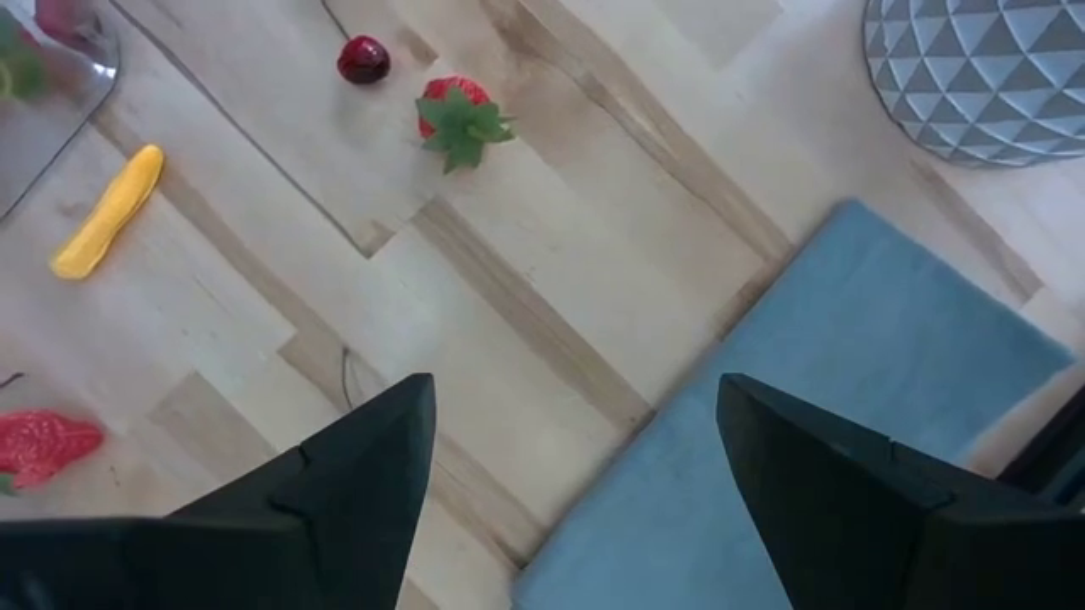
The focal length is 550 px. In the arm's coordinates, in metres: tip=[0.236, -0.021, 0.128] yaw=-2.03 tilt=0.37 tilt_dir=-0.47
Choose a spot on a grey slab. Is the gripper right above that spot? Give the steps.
Grey slab: at (882, 339)
Spot straight below the gripper: (561, 348)
Offset right in the picture ≈ 0.143 m
Offset up in the picture ≈ 0.005 m
Picture right, in the arm's axes = (cos(yaw), sin(yaw)) = (cos(-2.03), sin(-2.03)) = (-0.443, -0.896)
Picture up, in the arm's axes = (-sin(yaw), cos(yaw)) = (0.896, -0.443)
Move = offset right × picture right + offset up × picture up = 0.143 × (-0.443, -0.896) + 0.005 × (0.896, -0.443) = (-0.059, -0.130) m
Goal = tip + move = (0.236, -0.021) + (-0.059, -0.130) = (0.177, -0.151) m
Length of the move = √((-0.059)² + (-0.130)²) = 0.143 m
Lined up (within 0.02 m)? 0.143 ≥ 0.02, so no
